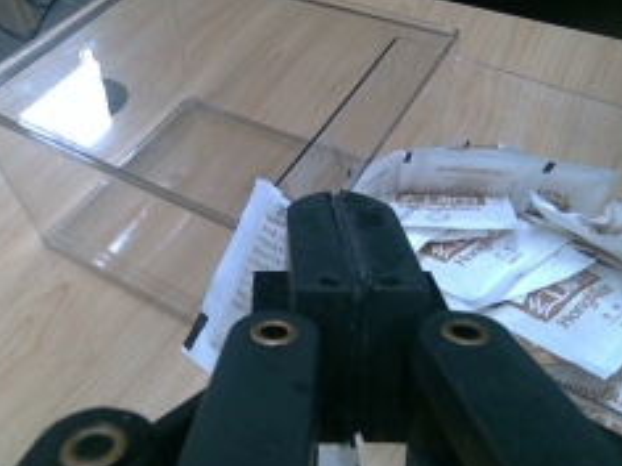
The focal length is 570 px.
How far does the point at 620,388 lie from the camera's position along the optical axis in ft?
0.724

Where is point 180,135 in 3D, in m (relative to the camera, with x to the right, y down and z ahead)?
(-0.092, -0.068, 0.392)

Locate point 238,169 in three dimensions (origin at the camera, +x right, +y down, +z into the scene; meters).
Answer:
(-0.048, -0.042, 0.372)

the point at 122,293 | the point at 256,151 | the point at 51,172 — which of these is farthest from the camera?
the point at 256,151

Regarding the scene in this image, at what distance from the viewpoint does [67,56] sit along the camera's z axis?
0.290 meters

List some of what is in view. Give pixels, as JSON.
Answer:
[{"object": "single sachet", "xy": [246, 269]}]

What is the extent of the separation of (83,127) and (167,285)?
115mm

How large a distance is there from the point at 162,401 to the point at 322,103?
19.6 centimetres

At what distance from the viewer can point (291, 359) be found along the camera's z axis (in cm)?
6.8

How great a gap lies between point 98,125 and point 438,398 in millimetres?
320

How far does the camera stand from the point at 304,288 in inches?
3.18

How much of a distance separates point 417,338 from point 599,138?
23.4 cm

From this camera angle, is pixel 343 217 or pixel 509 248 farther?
pixel 509 248

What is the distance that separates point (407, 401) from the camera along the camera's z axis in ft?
0.270

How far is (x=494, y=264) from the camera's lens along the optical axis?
250mm

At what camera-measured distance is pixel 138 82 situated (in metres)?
0.355

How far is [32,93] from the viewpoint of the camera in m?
0.279

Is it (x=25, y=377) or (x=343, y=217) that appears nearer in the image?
(x=343, y=217)
